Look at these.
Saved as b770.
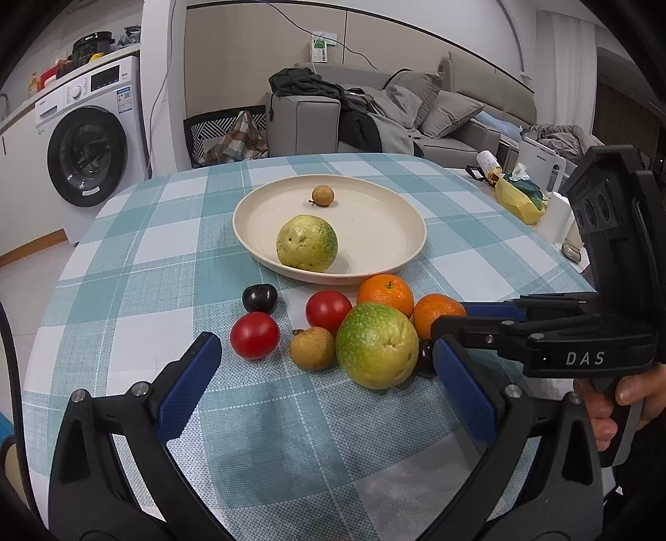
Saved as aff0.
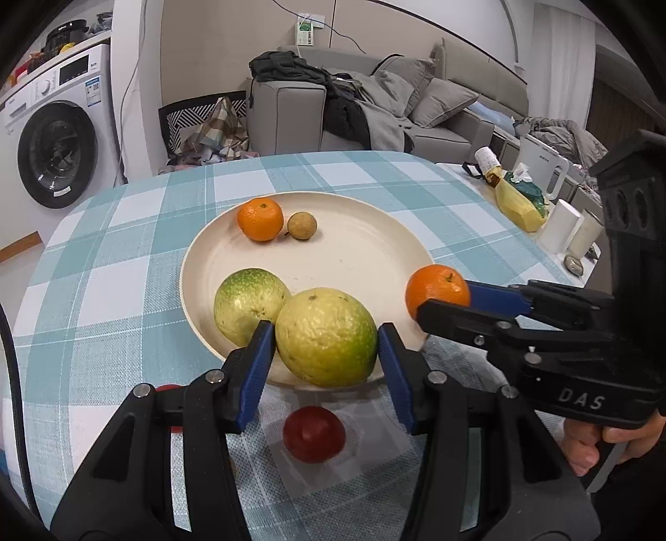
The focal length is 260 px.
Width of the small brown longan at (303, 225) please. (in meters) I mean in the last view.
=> Approx. 0.027 meters
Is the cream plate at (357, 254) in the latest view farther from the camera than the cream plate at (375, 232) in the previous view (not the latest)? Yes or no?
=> No
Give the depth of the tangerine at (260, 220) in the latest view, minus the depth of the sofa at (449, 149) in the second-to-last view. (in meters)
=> -0.956 meters
